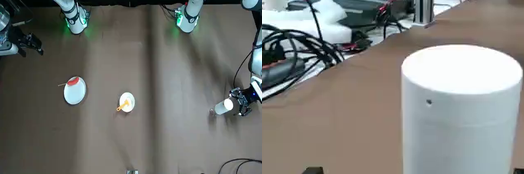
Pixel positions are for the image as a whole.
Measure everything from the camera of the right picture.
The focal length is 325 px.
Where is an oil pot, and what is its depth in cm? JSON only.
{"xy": [461, 146], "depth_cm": 14.5}
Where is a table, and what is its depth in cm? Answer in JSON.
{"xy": [361, 105], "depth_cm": 48.0}
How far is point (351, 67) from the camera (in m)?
0.613
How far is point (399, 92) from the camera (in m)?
0.520
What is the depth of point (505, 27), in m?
0.903
